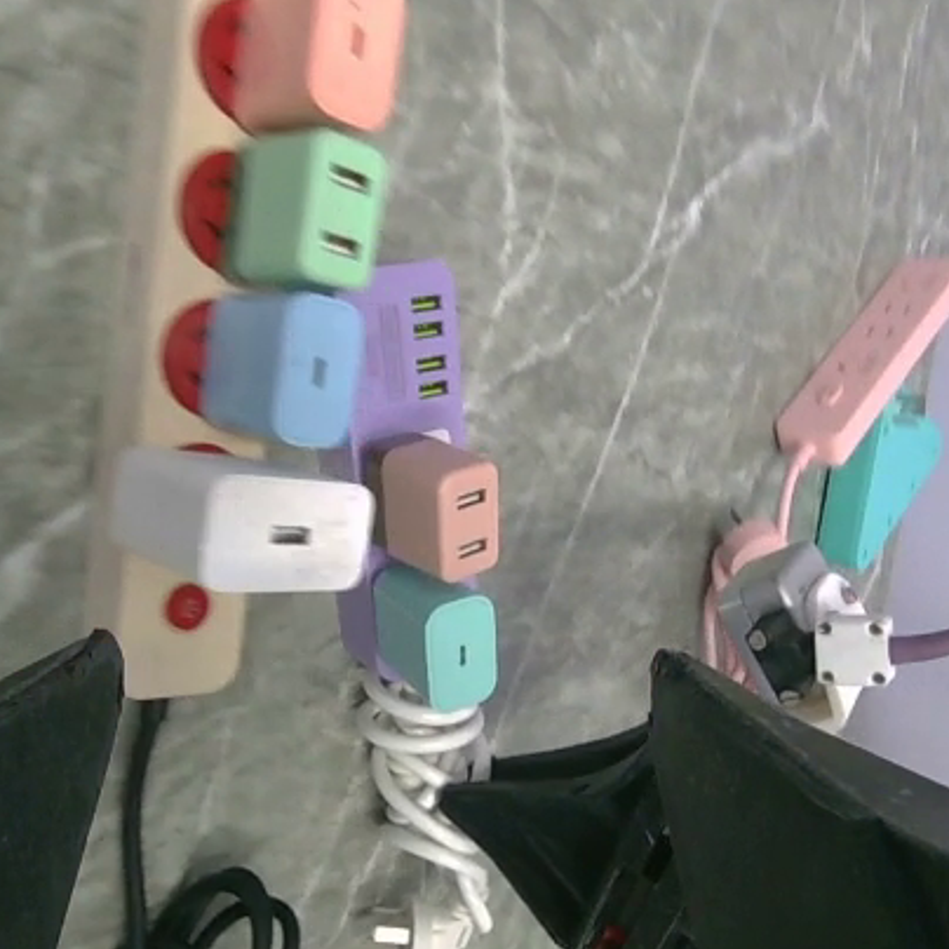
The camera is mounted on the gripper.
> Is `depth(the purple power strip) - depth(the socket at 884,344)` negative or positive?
negative
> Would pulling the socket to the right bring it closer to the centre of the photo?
no
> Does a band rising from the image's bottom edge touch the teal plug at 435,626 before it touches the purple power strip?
yes
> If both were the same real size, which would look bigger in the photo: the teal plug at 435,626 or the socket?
the teal plug
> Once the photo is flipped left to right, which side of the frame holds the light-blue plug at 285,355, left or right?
right
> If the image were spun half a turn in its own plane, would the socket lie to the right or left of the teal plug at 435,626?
left
